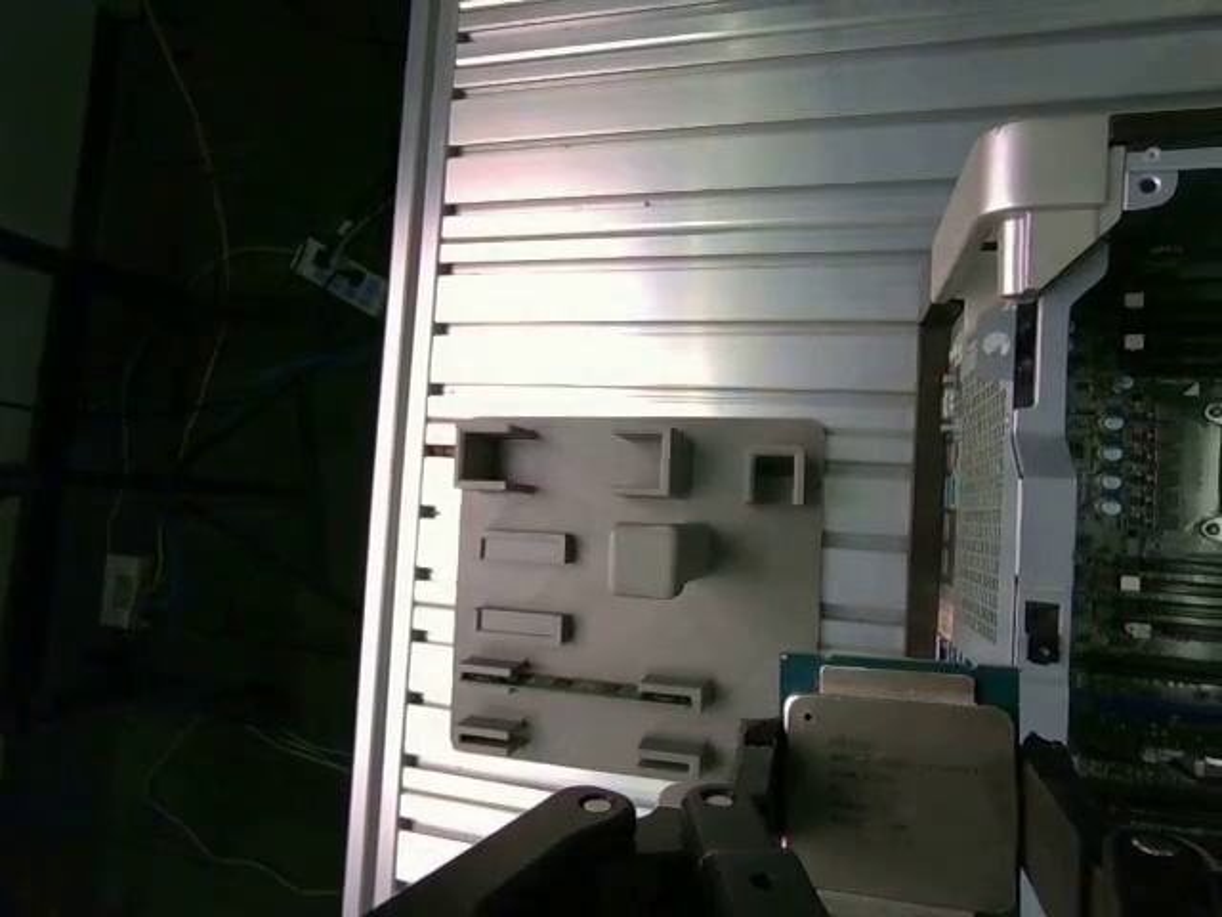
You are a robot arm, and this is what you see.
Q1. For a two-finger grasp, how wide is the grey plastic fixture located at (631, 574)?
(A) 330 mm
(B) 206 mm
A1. (B) 206 mm

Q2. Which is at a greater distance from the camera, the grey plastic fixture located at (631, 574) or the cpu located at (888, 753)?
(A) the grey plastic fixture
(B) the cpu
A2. (A) the grey plastic fixture

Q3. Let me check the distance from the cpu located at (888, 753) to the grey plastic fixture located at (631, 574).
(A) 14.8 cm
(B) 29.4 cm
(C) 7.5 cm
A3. (A) 14.8 cm

